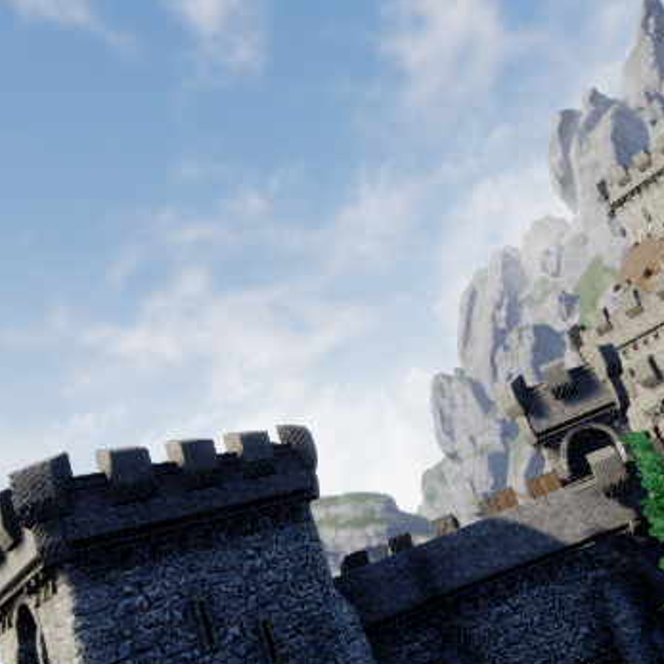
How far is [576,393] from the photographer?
3245 centimetres

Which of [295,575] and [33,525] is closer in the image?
[33,525]

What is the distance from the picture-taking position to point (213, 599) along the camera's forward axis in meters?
22.8

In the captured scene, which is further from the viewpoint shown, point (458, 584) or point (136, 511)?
point (458, 584)

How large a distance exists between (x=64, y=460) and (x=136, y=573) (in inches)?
180

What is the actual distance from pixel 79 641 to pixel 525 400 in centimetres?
2373

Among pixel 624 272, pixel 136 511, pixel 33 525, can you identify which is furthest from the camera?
pixel 624 272

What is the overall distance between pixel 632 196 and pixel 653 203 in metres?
2.45

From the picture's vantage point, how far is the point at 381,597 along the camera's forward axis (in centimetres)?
2813

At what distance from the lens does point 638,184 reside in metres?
59.1

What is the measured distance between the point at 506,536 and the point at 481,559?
166 centimetres

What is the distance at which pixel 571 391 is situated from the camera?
32.3m

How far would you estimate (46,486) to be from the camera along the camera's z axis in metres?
21.1

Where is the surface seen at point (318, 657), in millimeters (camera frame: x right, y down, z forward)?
(-373, 12853, 23716)

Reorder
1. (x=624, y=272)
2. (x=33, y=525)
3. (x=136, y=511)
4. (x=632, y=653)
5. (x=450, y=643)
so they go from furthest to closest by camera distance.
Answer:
(x=624, y=272) → (x=450, y=643) → (x=632, y=653) → (x=136, y=511) → (x=33, y=525)

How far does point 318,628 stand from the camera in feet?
79.8

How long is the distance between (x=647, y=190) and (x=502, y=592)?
155ft

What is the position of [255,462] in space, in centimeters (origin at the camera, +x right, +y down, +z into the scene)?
(-289, 541, 2554)

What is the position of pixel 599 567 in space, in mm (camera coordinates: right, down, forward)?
(12706, 11152, 26646)

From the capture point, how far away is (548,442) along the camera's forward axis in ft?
107

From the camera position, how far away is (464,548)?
2893 centimetres

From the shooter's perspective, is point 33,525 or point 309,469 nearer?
point 33,525

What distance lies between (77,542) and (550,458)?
77.0 feet
